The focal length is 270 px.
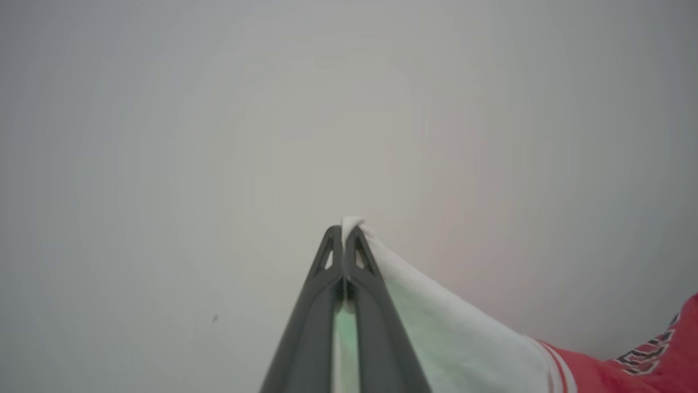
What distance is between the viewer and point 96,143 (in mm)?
282

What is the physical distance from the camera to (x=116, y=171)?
0.930 ft

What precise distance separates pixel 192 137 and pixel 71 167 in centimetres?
13.2

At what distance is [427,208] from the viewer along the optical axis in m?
0.38

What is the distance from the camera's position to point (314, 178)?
339mm

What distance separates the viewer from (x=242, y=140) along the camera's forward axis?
1.036 feet

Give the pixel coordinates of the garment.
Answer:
[463, 328]

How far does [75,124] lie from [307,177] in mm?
262

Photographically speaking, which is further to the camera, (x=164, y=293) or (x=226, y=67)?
(x=226, y=67)

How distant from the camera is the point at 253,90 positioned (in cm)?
31.2

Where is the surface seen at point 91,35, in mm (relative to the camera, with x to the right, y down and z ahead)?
(-281, -170, 276)

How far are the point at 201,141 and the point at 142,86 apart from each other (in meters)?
0.09

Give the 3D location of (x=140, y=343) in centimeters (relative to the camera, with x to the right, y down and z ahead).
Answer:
(-19.8, 14.8, 24.7)

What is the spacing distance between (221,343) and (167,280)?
0.271ft

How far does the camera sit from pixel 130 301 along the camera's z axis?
24.5 centimetres

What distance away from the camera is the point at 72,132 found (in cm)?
27.9

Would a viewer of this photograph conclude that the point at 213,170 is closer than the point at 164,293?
No
